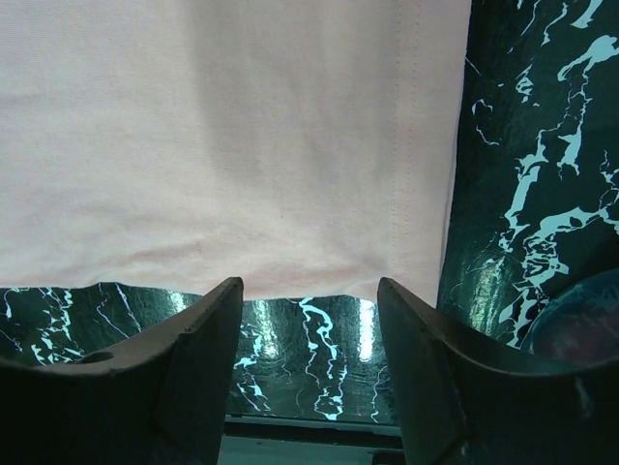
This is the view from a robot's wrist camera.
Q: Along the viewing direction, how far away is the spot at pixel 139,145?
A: It's 18.3 cm away.
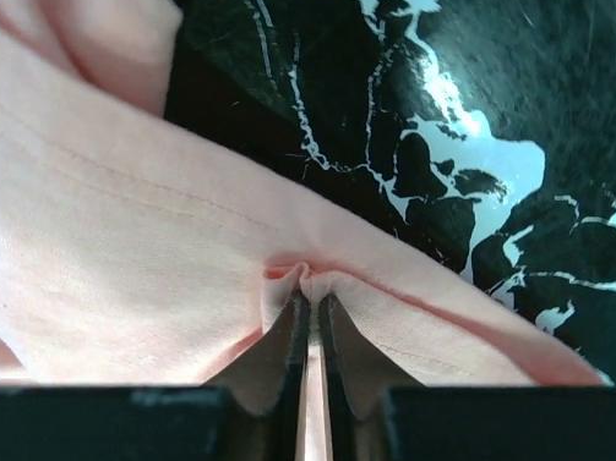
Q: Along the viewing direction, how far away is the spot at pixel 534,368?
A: It's 15.8 cm away.
